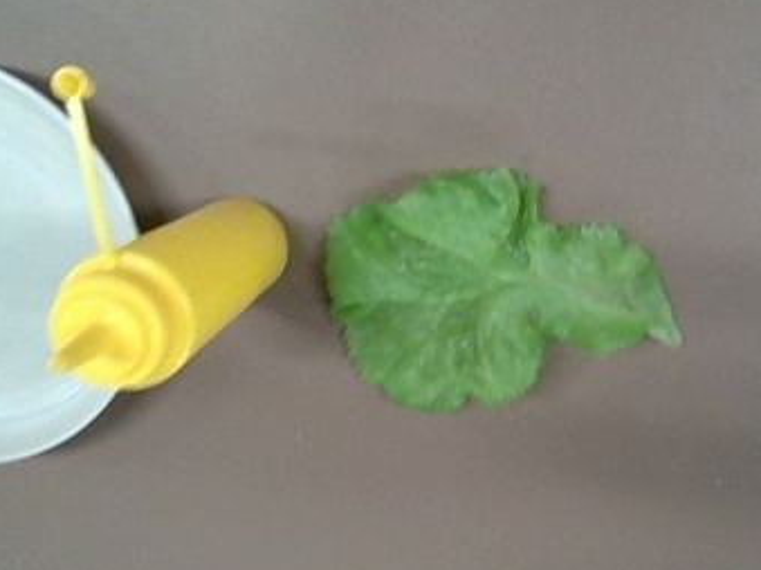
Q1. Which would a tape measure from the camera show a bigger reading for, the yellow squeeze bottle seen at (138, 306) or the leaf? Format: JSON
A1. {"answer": "the leaf"}

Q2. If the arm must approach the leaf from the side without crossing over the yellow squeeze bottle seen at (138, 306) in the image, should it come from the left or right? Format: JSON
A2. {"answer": "right"}

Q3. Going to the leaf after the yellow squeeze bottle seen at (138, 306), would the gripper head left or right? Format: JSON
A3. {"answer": "right"}

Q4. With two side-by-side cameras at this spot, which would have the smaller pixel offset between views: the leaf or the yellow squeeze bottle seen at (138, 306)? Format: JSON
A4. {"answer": "the leaf"}

